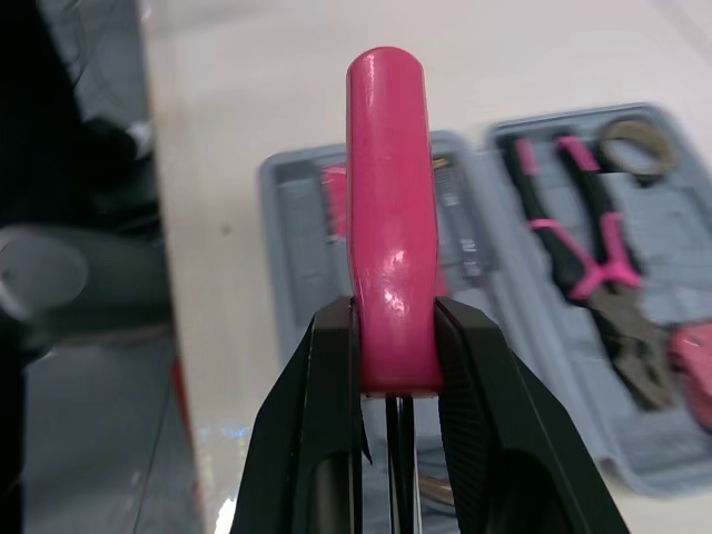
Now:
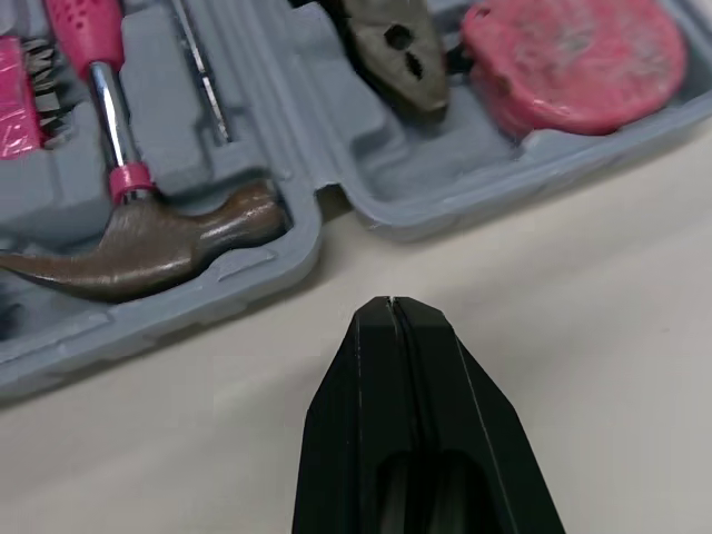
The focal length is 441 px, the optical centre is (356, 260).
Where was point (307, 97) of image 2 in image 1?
[582, 382]
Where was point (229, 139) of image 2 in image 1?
hidden
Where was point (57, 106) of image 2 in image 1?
hidden
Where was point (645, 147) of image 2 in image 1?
out of view
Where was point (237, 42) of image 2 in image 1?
[537, 331]
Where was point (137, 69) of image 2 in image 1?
hidden
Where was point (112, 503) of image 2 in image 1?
out of view
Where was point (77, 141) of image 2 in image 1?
hidden
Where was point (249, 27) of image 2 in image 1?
[543, 319]
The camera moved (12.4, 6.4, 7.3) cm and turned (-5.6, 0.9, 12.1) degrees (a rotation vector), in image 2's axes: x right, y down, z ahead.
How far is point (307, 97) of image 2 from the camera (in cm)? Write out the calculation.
Same point in image 1: (582, 382)
Lens distortion: small
Without the rotation = (582, 382) rotated by (5.6, -0.9, -12.1) degrees = (585, 289)
Parallax in x = 585 − 307 = 278 px
Pixels from centre = 585 − 356 = 229 px
Depth = (focal length × move right − pixels from centre × move ahead) / parallax = (441 × 12.4 − 229 × 7.3) / 278 = (5468.4 − 1671.7) / 278 = 3796.7 / 278 = 13.7 cm
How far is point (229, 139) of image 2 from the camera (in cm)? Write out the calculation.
Same point in image 1: hidden, so can't triangulate
Depth ≈ 13.0 cm
